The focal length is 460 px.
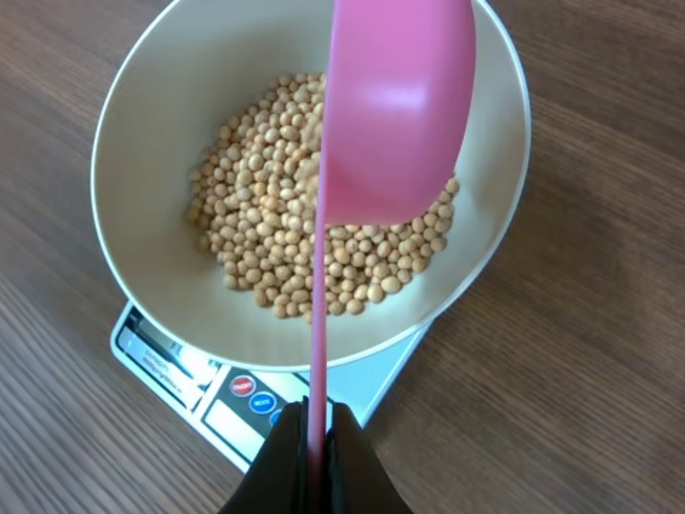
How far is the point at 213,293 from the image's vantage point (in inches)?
8.18

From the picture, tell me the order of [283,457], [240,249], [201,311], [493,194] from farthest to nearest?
[240,249]
[201,311]
[493,194]
[283,457]

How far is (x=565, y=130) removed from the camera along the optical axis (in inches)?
9.77

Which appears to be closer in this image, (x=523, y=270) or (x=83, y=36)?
(x=523, y=270)

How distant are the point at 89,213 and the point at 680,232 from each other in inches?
13.56

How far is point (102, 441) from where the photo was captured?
10.81 inches

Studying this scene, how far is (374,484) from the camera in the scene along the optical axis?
0.205ft

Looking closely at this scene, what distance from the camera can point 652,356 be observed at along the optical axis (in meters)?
0.22

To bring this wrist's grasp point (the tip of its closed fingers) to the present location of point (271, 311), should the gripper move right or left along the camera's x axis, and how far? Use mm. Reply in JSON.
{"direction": "left", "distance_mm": 27}

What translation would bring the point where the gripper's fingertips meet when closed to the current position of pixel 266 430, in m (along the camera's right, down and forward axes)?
(-0.034, 0.055, 0.141)

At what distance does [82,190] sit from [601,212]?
0.32 meters

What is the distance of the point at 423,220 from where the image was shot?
0.21 m

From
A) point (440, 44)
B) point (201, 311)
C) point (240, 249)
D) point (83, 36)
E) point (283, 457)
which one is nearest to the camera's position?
point (283, 457)

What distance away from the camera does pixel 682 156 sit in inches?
9.20

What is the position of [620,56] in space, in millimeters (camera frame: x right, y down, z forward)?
(146, -105, 249)

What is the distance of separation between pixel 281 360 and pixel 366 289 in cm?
6.0

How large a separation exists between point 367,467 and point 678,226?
230 millimetres

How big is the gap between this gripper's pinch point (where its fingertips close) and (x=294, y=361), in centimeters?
6.4

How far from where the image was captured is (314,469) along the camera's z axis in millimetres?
75

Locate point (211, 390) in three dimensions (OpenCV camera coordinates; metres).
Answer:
(-0.071, 0.072, 0.246)

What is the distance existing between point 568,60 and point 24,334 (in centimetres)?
37.7

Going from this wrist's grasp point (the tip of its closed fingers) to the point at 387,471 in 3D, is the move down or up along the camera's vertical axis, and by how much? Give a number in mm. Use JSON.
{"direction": "down", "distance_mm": 74}

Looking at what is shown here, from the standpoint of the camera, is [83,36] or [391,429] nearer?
[391,429]

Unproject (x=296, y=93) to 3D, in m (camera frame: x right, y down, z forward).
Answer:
(-0.023, -0.080, 0.226)

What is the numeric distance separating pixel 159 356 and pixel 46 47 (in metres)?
0.27

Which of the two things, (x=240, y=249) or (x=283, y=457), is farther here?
(x=240, y=249)

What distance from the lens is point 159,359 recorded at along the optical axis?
0.26 metres
